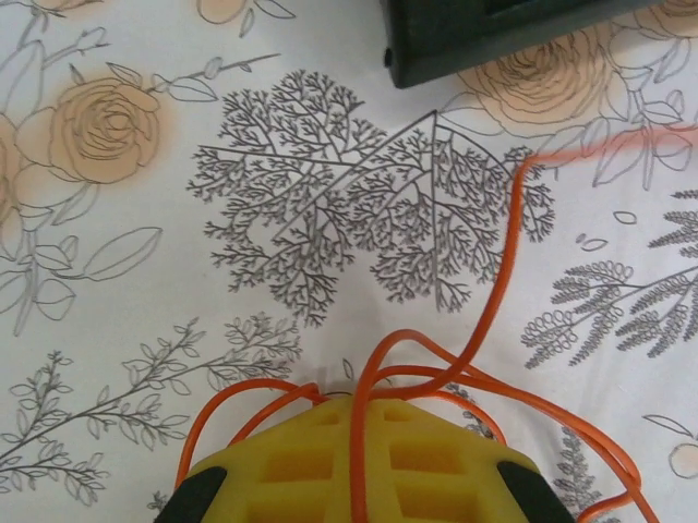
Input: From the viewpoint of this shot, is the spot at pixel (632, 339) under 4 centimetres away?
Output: Nope.
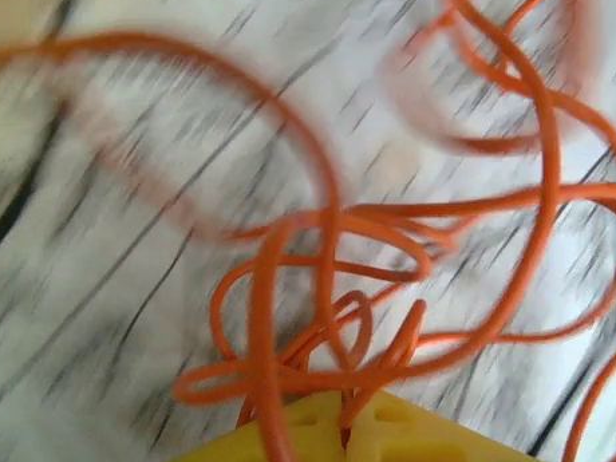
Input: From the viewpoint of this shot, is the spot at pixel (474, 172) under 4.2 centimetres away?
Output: Nope.
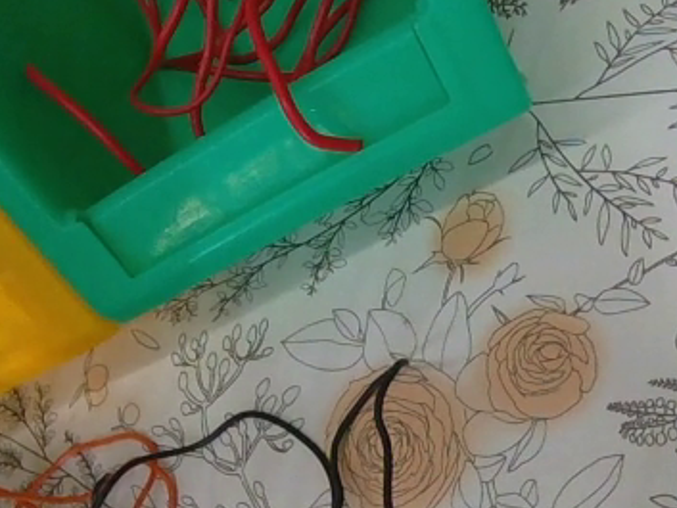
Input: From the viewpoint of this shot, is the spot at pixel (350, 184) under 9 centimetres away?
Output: Nope.
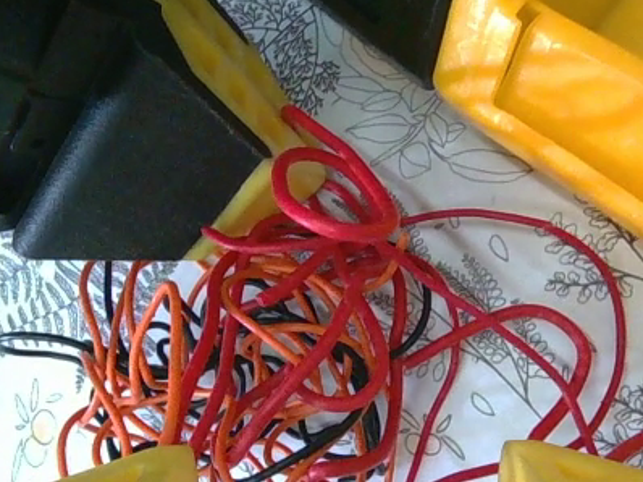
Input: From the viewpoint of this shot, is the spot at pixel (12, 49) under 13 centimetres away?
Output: Yep.
